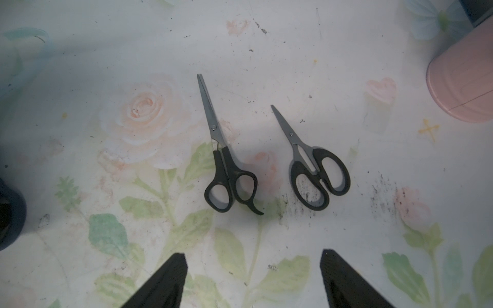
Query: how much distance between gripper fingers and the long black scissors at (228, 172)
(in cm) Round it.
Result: 10cm
